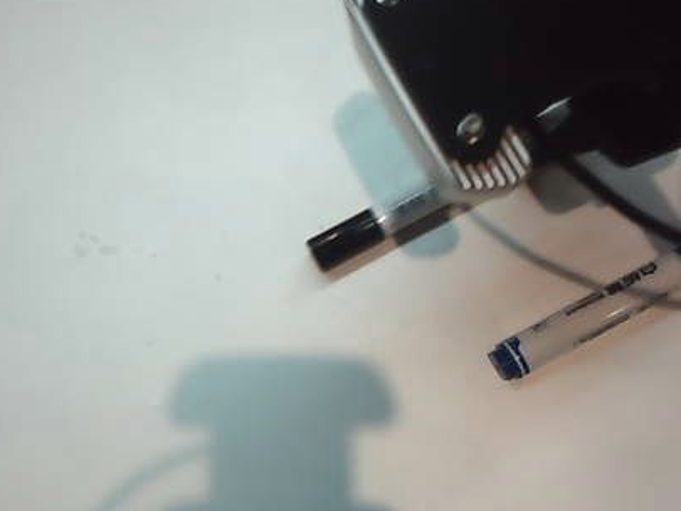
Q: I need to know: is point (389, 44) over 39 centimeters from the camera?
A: Nope.
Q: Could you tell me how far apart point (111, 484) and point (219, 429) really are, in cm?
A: Roughly 5.2 centimeters.
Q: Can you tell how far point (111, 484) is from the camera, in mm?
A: Roughly 318 millimeters.
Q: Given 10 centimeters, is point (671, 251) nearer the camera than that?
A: Nope.
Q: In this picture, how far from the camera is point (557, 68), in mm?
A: Roughly 196 millimeters.
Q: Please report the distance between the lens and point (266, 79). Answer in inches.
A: Roughly 14.2 inches.
